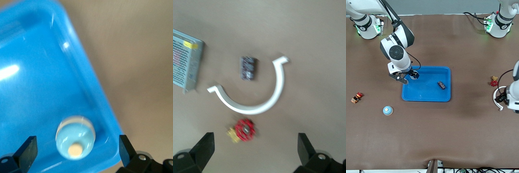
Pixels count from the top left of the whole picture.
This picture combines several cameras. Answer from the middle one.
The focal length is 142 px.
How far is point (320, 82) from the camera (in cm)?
29.0
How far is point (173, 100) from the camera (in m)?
0.41
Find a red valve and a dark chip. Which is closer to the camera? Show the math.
Red valve: at (244, 129), depth ≈ 33.0 cm
Dark chip: at (248, 68), depth ≈ 29.4 cm
Comparison: 29.4 < 33.0
Closer: dark chip
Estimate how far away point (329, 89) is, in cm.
29.0
